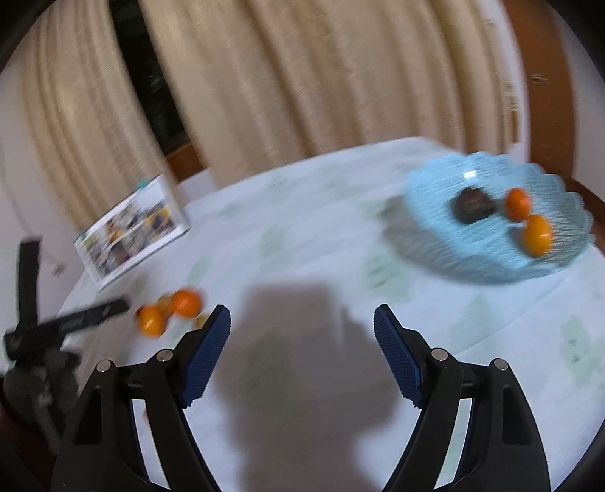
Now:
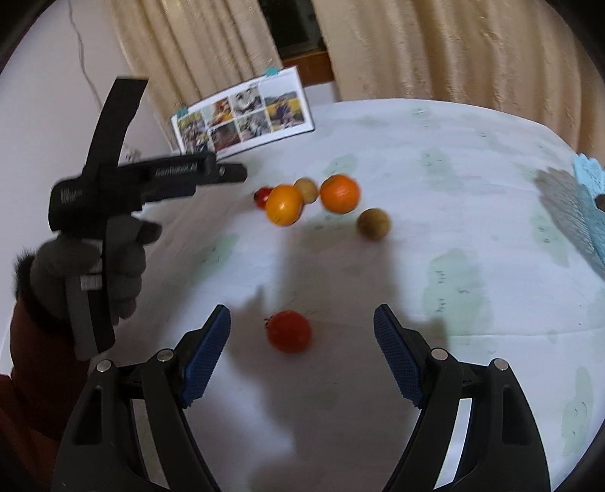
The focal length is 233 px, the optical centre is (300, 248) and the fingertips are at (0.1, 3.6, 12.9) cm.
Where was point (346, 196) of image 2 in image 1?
[187, 306]
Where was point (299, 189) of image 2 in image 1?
[159, 306]
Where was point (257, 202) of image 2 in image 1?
[138, 321]
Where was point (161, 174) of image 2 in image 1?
[63, 328]
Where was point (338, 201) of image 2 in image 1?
[183, 311]
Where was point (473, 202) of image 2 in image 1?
[298, 273]
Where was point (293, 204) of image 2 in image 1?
[158, 320]
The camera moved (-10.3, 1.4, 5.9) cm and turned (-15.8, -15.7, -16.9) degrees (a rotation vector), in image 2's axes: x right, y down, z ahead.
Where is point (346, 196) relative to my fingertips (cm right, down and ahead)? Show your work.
Same point in image 1: (187, 306)
Lens distortion: too large to triangulate
Depth by eye ≈ 20.1 cm
Right of the camera ≈ 4.2 cm
Down from the camera ≈ -4.6 cm
From the fingertips = (right, down, depth) - fingertips = (4.2, -4.6, 20.1) - (0.1, 3.6, 12.9) = (4.1, -8.2, 7.2) cm
If I closed now, would that point be between the fingertips? no
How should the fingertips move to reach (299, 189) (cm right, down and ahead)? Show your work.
Same point in image 1: (159, 306)
Lens distortion: too large to triangulate
Depth by eye ≈ 23.5 cm
Right of the camera = (x - centre x) * depth / focal length = (299 - 300) * 23.5 / 233 = -0.1 cm
Down from the camera = (y - centre y) * depth / focal length = (189 - 248) * 23.5 / 233 = -6.0 cm
From the fingertips = (right, down, depth) - fingertips = (-0.1, -6.0, 23.5) - (0.1, 3.6, 12.9) = (-0.2, -9.6, 10.6) cm
If I closed now, would that point be between the fingertips? no
